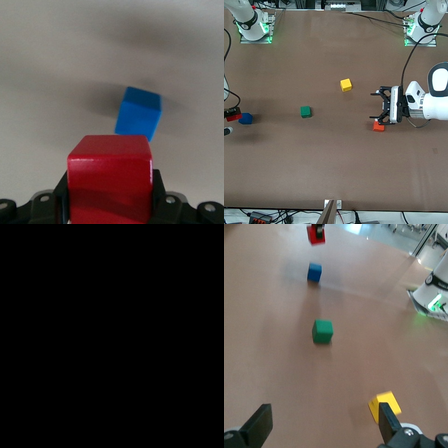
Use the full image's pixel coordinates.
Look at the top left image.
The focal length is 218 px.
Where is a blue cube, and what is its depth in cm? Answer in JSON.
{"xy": [139, 112], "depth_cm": 26.1}
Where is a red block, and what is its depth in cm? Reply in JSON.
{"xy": [109, 181], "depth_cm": 12.9}
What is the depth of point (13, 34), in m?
0.285
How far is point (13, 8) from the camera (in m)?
0.271
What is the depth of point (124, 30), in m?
0.268
